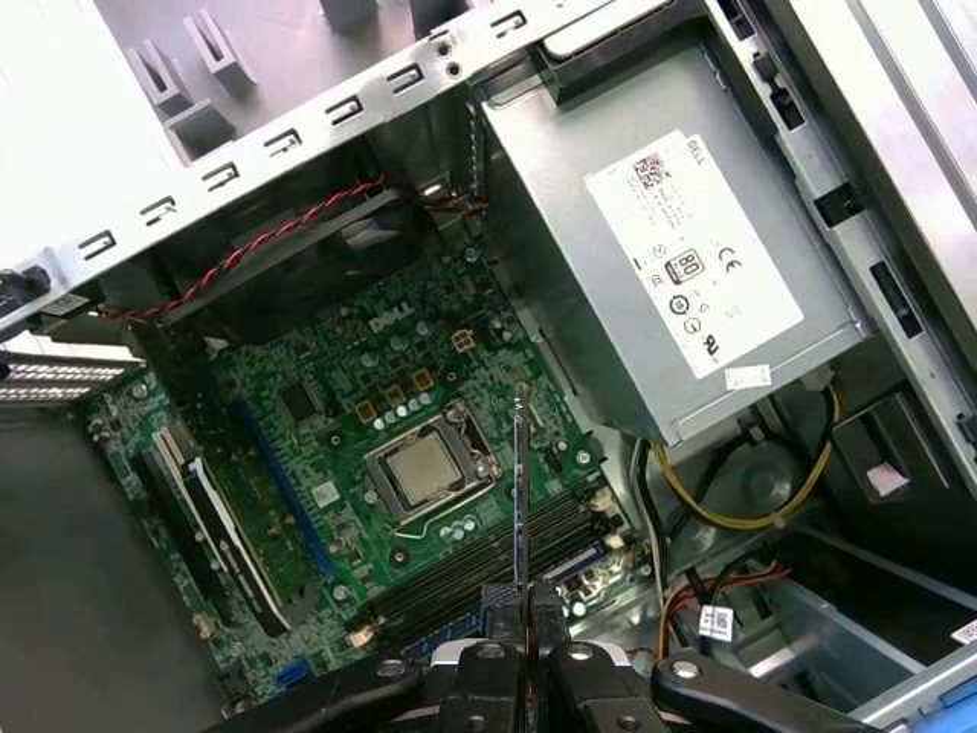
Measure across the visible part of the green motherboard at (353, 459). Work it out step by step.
True span ≈ 24.4 cm
Endpoints: (154, 543), (551, 377)
Span in pixels = √((551 - 154)² + (543 - 377)²) = 430 px
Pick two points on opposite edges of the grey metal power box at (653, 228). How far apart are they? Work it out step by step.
True span ≈ 11.9 cm
Endpoints: (584, 95), (745, 406)
Span in pixels = √((745 - 584)² + (406 - 95)²) = 350 px
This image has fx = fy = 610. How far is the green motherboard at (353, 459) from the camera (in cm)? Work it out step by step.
Depth = focal length × true span / span in pixels = 610 × 24.4 / 430 = 34.6 cm
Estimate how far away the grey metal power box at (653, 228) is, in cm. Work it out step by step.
Depth = focal length × true span / span in pixels = 610 × 11.9 / 350 = 20.7 cm
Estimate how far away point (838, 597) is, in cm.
26.8
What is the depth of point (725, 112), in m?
0.206
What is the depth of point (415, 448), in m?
0.338
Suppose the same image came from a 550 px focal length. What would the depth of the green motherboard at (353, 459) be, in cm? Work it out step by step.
Depth = focal length × true span / span in pixels = 550 × 24.4 / 430 = 31.2 cm
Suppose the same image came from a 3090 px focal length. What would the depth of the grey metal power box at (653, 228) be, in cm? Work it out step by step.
Depth = focal length × true span / span in pixels = 3090 × 11.9 / 350 = 105.1 cm
